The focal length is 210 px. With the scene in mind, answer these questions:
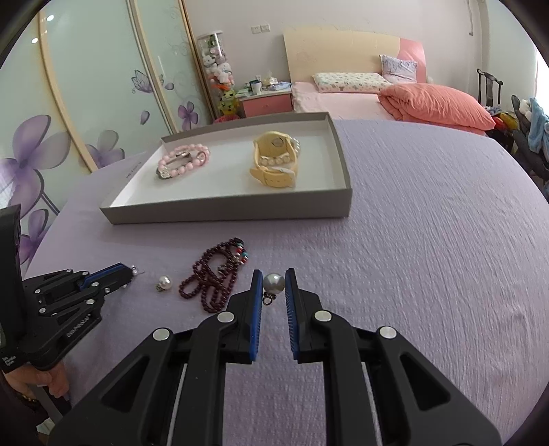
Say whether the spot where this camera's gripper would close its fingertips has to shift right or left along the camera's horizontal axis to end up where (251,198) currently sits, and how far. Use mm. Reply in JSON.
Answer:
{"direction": "left", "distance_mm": 20}

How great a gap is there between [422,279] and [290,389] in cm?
13.1

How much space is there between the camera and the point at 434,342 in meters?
0.101

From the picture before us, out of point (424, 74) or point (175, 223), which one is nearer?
point (175, 223)

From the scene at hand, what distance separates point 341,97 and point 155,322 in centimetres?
165.2

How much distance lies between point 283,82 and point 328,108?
2.671ft

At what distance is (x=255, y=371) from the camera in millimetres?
117

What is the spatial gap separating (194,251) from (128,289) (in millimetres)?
87

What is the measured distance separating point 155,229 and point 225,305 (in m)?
0.143

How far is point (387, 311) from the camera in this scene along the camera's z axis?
129 mm

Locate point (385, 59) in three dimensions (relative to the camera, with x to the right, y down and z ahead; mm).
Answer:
(1054, -1541, 1345)

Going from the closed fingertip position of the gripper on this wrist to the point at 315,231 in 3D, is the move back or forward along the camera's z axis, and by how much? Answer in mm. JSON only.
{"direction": "forward", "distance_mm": 61}

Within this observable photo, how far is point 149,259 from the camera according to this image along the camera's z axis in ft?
0.651

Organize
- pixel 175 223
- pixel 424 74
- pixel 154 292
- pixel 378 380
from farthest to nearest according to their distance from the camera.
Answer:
pixel 424 74 > pixel 175 223 > pixel 154 292 > pixel 378 380

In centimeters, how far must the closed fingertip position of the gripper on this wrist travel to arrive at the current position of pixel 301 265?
4.5

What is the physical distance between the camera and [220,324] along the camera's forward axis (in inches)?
2.69

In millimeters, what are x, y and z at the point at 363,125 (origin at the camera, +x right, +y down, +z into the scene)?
(162, -176, 331)

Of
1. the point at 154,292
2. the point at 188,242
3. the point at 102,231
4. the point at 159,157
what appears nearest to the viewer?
the point at 154,292

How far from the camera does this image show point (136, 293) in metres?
0.171

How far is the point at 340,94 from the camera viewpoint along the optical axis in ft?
4.504

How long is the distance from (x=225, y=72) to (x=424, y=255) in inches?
83.65

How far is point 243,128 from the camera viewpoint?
0.341 metres

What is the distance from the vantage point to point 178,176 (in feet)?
0.984

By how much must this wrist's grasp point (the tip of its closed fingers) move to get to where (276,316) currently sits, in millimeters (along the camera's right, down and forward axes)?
(1, 31, 14)

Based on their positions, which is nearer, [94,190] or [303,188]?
[303,188]

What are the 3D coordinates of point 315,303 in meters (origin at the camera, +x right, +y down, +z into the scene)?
(0.017, 0.034, 0.083)
